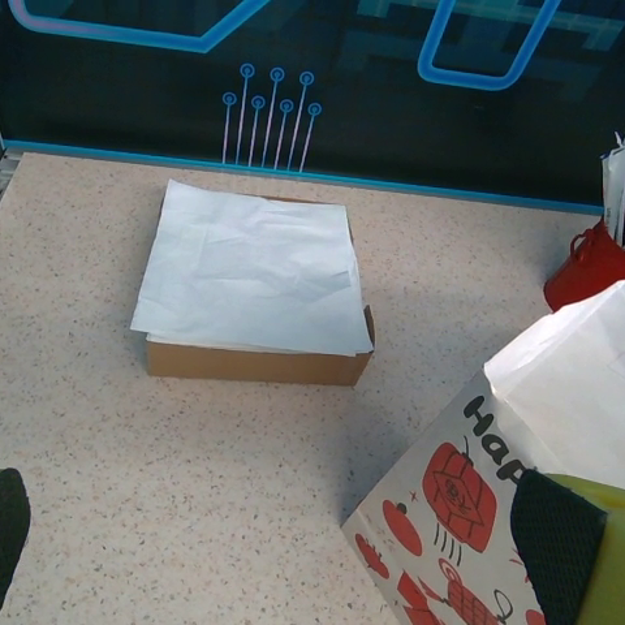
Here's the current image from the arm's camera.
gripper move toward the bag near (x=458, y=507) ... Right by 9.5 cm, down by 13.0 cm, forward by 11.6 cm
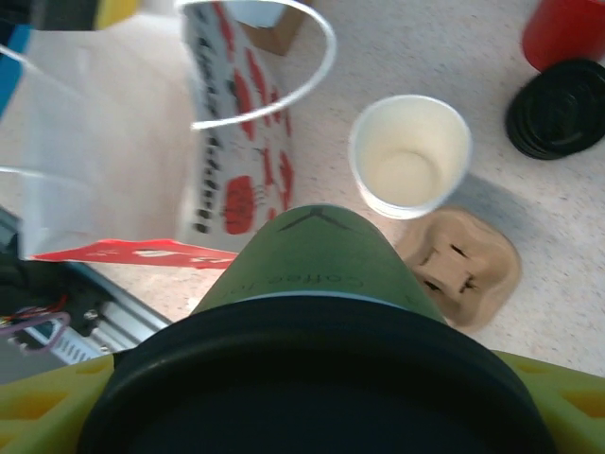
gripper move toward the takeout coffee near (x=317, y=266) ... Right by 0.1 cm, up by 3.1 cm, back by 0.1 cm
